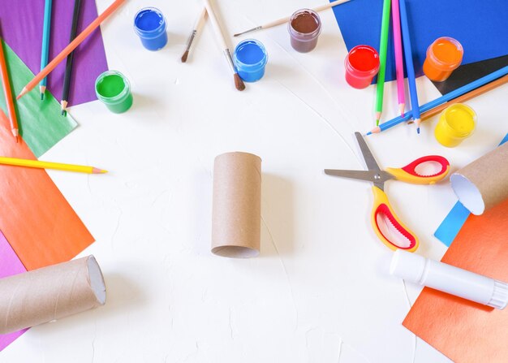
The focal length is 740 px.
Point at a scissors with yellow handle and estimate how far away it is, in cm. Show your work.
Location: (380, 189)
Edge pixels: (359, 132), (412, 251)
Size in the image = √((412 − 359)² + (251 − 132)²) = 130 px
Real size ≈ 12.5 cm
Distance from the camera = focal length × real size / size in the image = 740 × 12.5 / 130 = 71.2 cm
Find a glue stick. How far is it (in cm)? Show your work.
Location: (449, 279)
Edge pixels: (392, 261), (507, 298)
Size in the image = √((507 − 392)² + (298 − 261)²) = 121 px
Real size ≈ 11.0 cm
Distance from the camera = focal length × real size / size in the image = 740 × 11.0 / 121 = 67.3 cm
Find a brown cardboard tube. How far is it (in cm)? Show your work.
Location: (236, 205)
Edge pixels: (235, 257), (238, 152)
Size in the image = √((238 − 235)² + (257 − 152)²) = 105 px
Real size ≈ 9.6 cm
Distance from the camera = focal length × real size / size in the image = 740 × 9.6 / 105 = 67.7 cm
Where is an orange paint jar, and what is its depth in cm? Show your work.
Location: (442, 58)
Edge pixels: (429, 79), (454, 39)
Size in the image = √((454 − 429)² + (79 − 39)²) = 47 px
Real size ≈ 4.8 cm
Distance from the camera = focal length × real size / size in the image = 740 × 4.8 / 47 = 75.6 cm
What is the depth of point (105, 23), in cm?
77.5
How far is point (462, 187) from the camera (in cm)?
71.0
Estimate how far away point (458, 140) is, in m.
0.72
